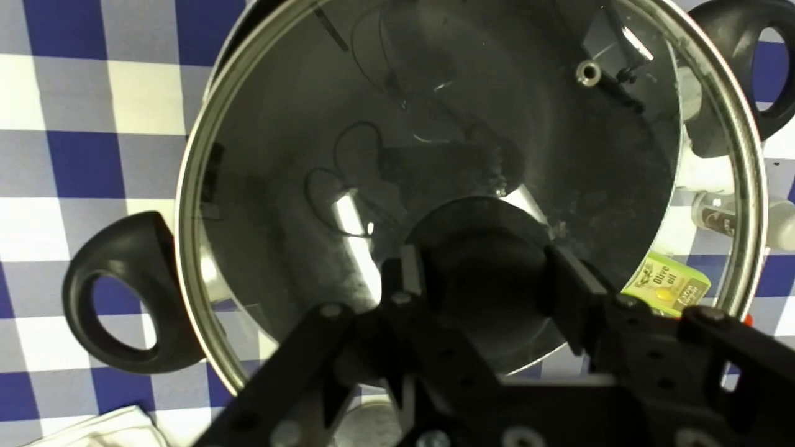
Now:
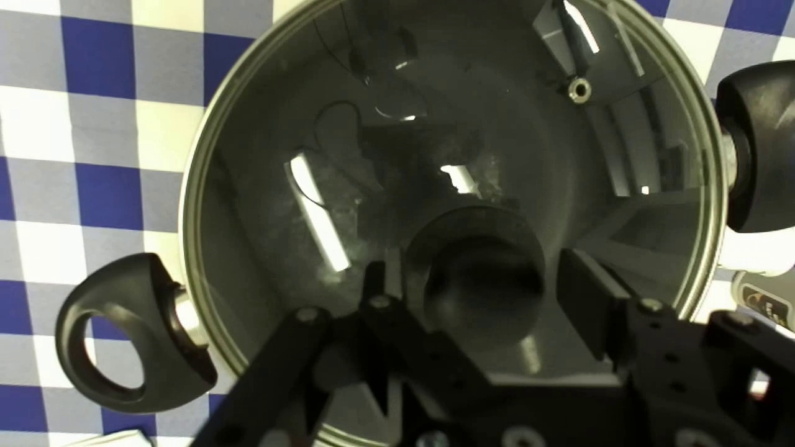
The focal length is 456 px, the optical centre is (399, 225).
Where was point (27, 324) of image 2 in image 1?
[8, 306]
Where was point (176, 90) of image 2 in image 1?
[149, 48]
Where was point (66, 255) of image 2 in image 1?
[42, 230]
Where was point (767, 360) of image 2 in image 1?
on the gripper
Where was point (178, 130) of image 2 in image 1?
[156, 91]
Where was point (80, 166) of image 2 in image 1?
[51, 134]
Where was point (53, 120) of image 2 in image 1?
[18, 87]
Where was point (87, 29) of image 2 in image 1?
out of view
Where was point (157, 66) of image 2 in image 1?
[127, 23]
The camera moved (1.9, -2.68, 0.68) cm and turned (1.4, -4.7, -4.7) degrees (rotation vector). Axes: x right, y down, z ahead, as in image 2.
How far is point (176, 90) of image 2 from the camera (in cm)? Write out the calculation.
Same point in image 1: (149, 48)
Lens distortion: small
Corrected for the turn = (149, 48) rotated by (-1.4, 4.7, 4.7) degrees = (212, 50)
Shift in y = 50 - 90 = -40 px
Pixels from centre = 50 - 225 = -175 px
Depth = (focal length · move down - pixels from centre · move ahead) / shift = (456 · (-2.68) - (-175) · 0.68) / (-40) = (-1222.08 - (-119)) / (-40) = -1103.08 / (-40) = 27.6 cm
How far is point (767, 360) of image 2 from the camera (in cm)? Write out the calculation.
Same point in image 1: it moves with the camera, so can't triangulate
Depth ≈ 10.3 cm
